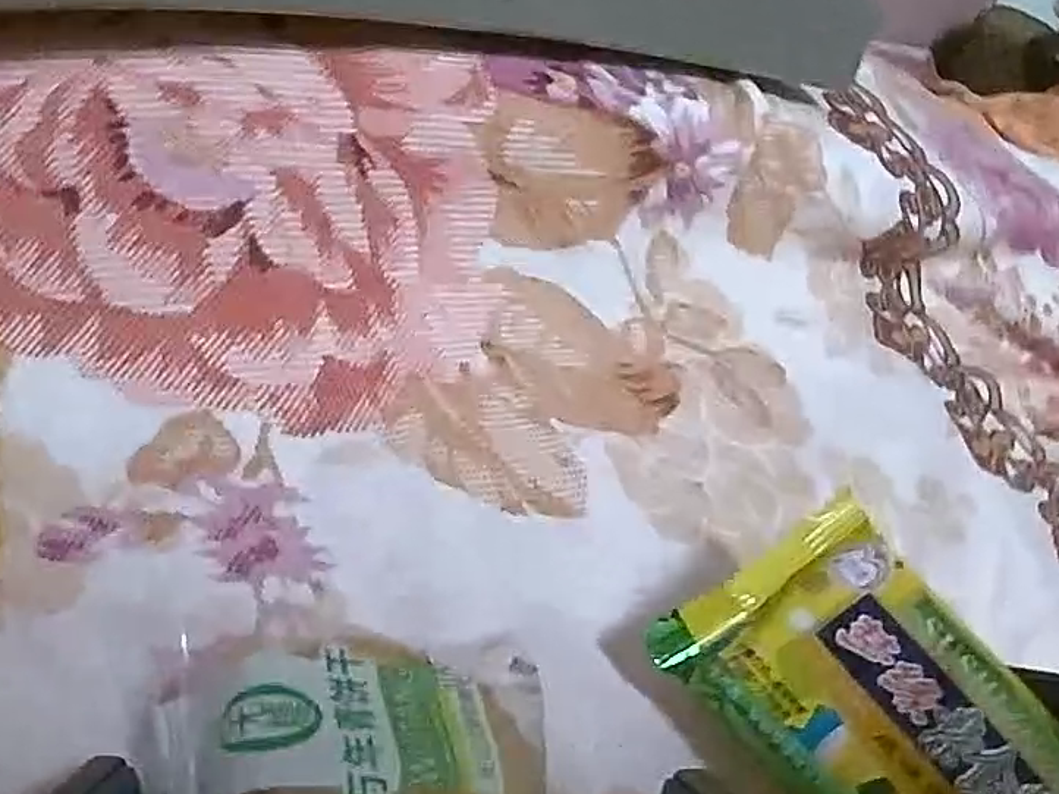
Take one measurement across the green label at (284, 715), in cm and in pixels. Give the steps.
Real span ≈ 1.5 cm
Opposite edges: (218, 721), (323, 713)
Span in pixels = √((323 − 218)² + (721 − 713)²) = 105 px
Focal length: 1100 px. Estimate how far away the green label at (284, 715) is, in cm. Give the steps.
Depth = focal length × real span ÷ span in pixels = 1100 × 1.5 ÷ 105 = 15.7 cm
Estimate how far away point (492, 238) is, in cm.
26.9
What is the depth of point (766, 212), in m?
0.309
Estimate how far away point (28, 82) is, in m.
0.206
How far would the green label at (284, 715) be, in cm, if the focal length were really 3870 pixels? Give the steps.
Depth = focal length × real span ÷ span in pixels = 3870 × 1.5 ÷ 105 = 55.3 cm
